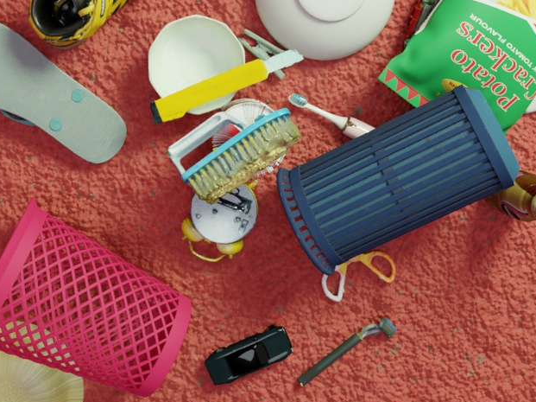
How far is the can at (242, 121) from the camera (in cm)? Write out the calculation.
Edges: (254, 99), (254, 178)
Actual span across the line of sight ≈ 9.4 cm
Span in the image = 178 - 99 = 79 px
Focal length ≈ 790 px
Depth = focal length * actual span / span in the image = 790 * 9.4 / 79 = 94.0 cm
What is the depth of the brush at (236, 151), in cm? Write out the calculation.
Edges: (183, 179), (289, 111)
Actual span across the line of sight ≈ 13.7 cm
Span in the image = sqrt((289 - 183)^2 + (179 - 111)^2) = 126 px
Depth = focal length * actual span / span in the image = 790 * 13.7 / 126 = 85.9 cm
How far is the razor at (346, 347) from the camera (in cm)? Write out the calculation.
Edges: (297, 379), (394, 325)
Actual span across the line of sight ≈ 14.4 cm
Span in the image = sqrt((394 - 297)^2 + (379 - 325)^2) = 111 px
Depth = focal length * actual span / span in the image = 790 * 14.4 / 111 = 102.5 cm
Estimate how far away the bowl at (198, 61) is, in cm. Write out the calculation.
Edges: (196, 15), (196, 114)
Actual span across the line of sight ≈ 12.1 cm
Span in the image = 114 - 15 = 99 px
Depth = focal length * actual span / span in the image = 790 * 12.1 / 99 = 96.6 cm
